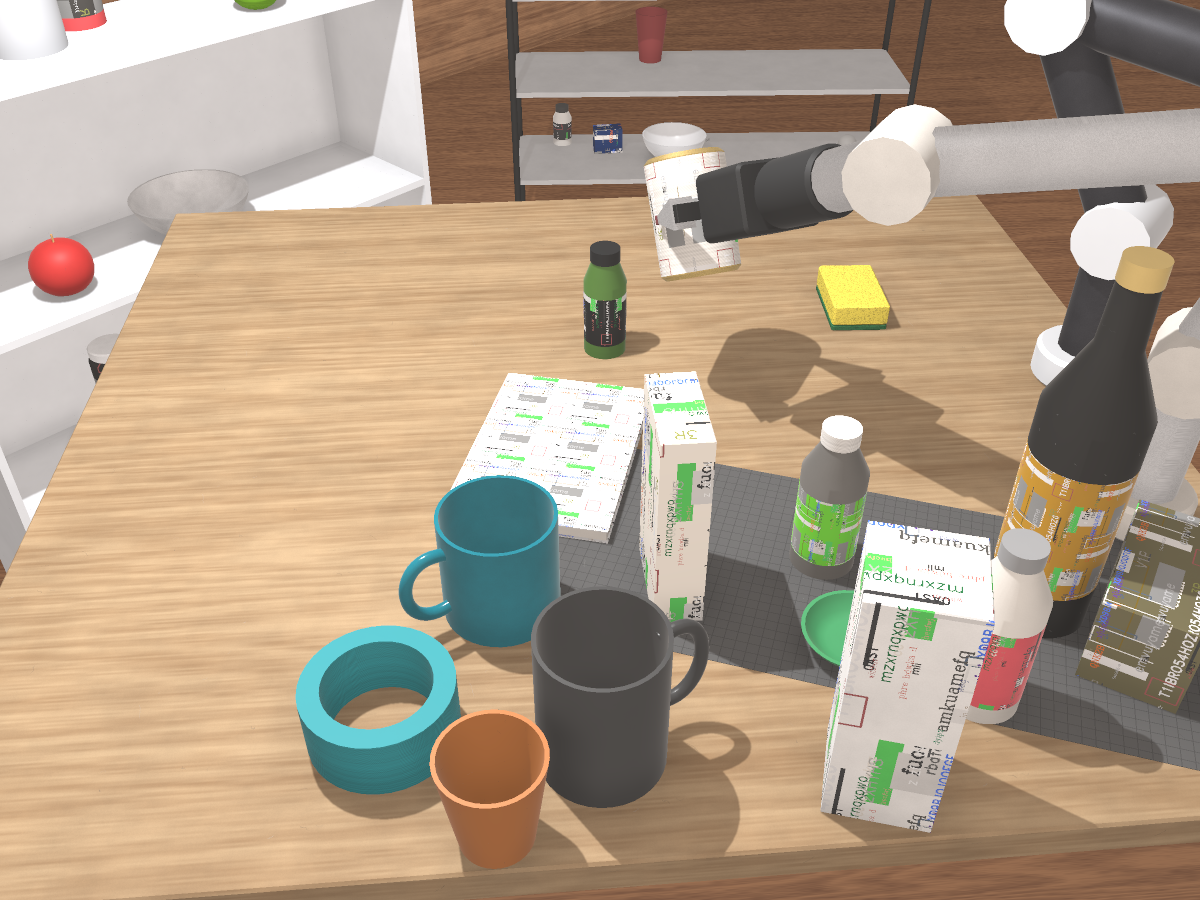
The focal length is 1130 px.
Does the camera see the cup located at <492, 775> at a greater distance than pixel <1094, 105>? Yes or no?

no

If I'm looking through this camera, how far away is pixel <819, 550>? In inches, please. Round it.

approx. 35 in

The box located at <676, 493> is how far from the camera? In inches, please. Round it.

approx. 31 in

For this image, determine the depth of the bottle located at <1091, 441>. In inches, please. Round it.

approx. 29 in

